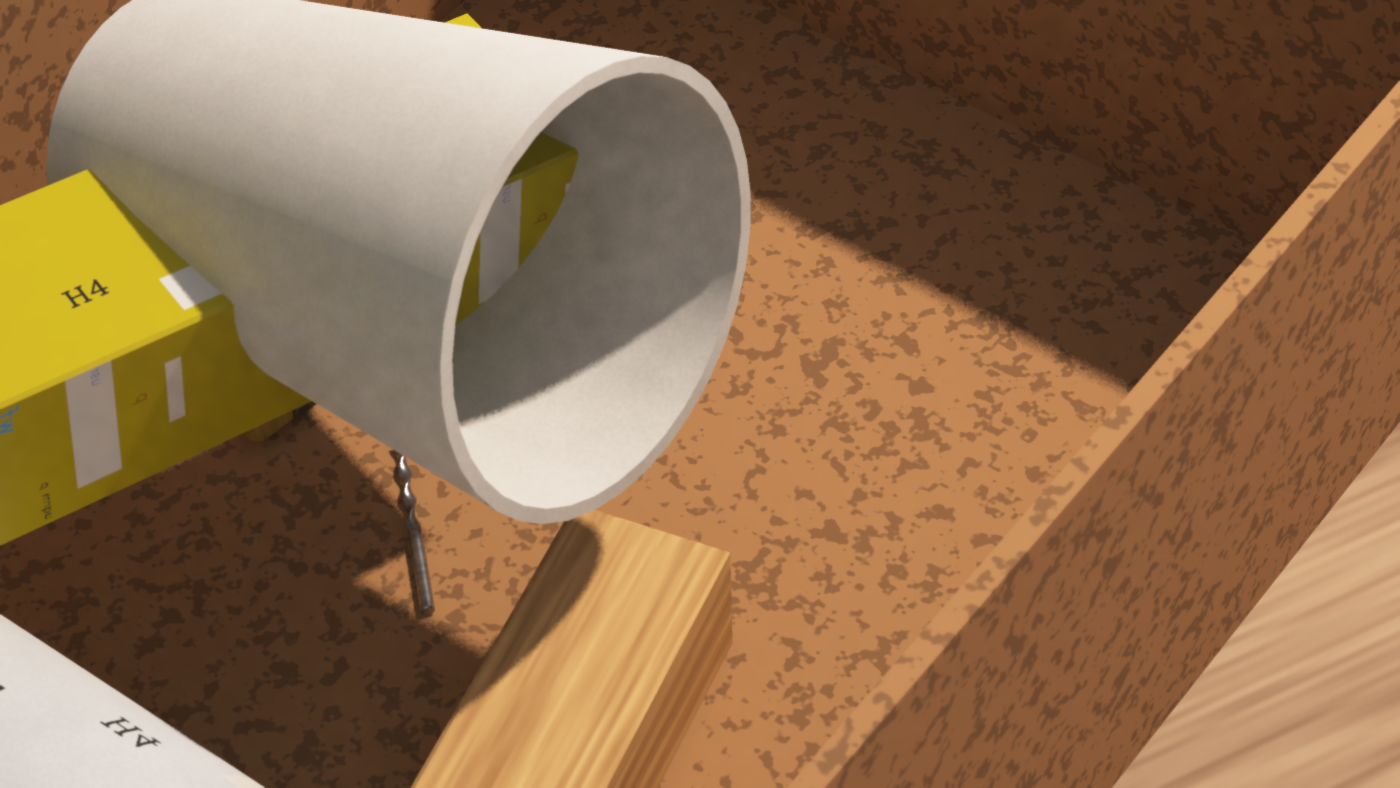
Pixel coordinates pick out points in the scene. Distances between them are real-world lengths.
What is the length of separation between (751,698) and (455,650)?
63 mm

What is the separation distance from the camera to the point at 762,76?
0.769 m

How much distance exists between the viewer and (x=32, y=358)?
1.854 ft

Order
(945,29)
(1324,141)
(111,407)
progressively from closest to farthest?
1. (111,407)
2. (1324,141)
3. (945,29)

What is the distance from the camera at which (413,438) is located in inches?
21.93

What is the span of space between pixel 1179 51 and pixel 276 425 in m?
0.217

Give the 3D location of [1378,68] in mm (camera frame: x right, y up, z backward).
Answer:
(144, 69, -670)

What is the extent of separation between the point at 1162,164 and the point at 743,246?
0.540ft

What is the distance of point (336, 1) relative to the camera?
0.743 metres

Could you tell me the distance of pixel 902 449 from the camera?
0.689 m

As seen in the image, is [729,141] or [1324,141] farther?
[1324,141]

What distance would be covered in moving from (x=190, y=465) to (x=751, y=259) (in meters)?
0.137

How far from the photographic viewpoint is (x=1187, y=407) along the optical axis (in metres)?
0.558

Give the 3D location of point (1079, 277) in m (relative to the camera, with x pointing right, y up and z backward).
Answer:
(0.087, 0.027, -0.722)

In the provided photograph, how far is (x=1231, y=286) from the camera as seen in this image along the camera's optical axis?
558mm

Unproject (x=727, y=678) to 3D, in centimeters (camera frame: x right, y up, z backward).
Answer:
(0.6, -5.9, -64.9)

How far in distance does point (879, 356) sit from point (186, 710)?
17.4cm

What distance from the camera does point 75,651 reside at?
0.657m

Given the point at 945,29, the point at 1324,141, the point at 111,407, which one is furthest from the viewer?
the point at 945,29

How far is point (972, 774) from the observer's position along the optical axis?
21.68 inches

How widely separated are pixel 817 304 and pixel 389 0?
134 millimetres

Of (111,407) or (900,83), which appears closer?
(111,407)

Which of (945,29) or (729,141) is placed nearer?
(729,141)
